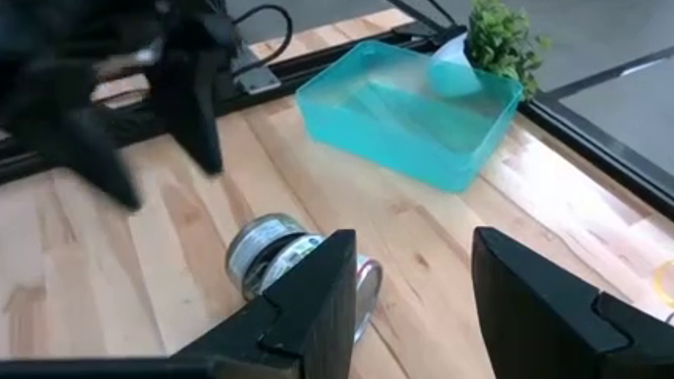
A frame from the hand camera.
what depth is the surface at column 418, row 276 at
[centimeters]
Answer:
Maybe 52.1cm.
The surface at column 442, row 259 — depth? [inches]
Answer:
I'd estimate 21.1in.
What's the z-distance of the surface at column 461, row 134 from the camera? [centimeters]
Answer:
It's roughly 69.0cm from the lens.
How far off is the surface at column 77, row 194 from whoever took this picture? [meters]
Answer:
0.645m, roughly.
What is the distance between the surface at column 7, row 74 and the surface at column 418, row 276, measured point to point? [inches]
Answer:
It comes to 15.7in.
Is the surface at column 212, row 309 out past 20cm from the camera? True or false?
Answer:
True
